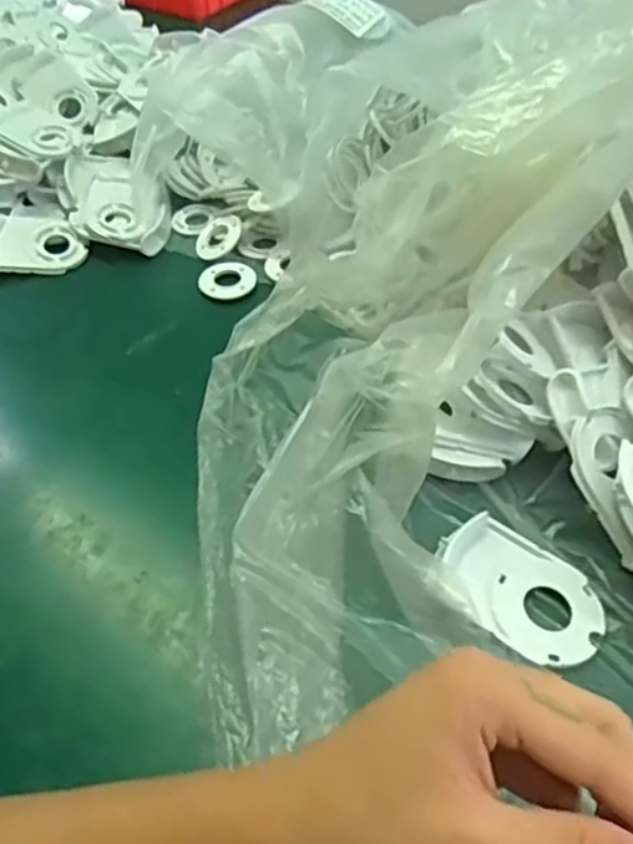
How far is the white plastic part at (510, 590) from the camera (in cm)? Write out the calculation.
Edges: (438, 544), (597, 649)
Physical size ≈ 9.6 cm
Size in the image = √((597 - 438)² + (649 - 544)²) = 191 px
Focal length ≈ 730 px
Distance = focal length × physical size / size in the image = 730 × 9.6 / 191 = 36.7 cm
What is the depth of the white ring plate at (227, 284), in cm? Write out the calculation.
Edges: (197, 281), (257, 281)
Physical size ≈ 4.7 cm
Size in the image = 257 - 197 = 60 px
Distance = focal length × physical size / size in the image = 730 × 4.7 / 60 = 57.2 cm
